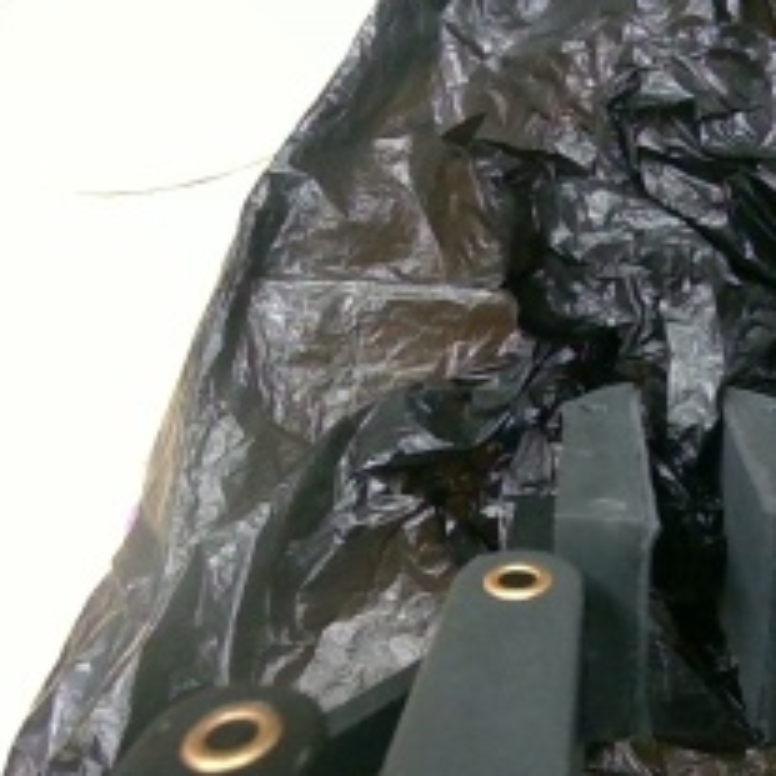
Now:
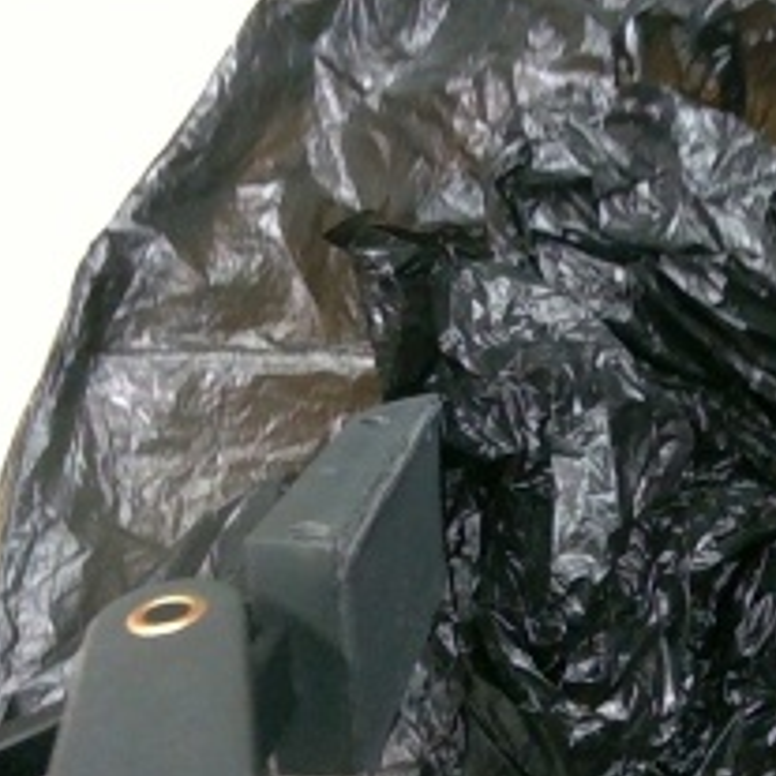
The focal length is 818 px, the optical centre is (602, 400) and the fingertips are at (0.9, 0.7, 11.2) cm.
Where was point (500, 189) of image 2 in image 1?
[610, 112]
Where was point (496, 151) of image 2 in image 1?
[608, 81]
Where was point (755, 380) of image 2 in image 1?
out of view
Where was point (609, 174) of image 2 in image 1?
[709, 100]
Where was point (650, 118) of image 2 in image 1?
[747, 57]
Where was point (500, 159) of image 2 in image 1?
[612, 85]
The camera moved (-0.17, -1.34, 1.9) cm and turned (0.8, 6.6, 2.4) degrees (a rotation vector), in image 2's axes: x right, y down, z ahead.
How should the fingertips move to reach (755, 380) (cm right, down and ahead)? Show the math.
In image 1: out of view, so can't triangulate
Estimated depth ≈ 16.1 cm
Right of the camera = (x − centre x) × depth / focal length = (755 − 602) × 16.1 / 818 = 3.0 cm
Down from the camera = (y − centre y) × depth / focal length = (380 − 400) × 16.1 / 818 = -0.4 cm
From the fingertips = (right, down, depth) − fingertips = (3.0, -0.4, 16.1) − (0.9, 0.7, 11.2) = (2.1, -1.1, 4.9) cm
Would the fingertips close on that exact spot? no
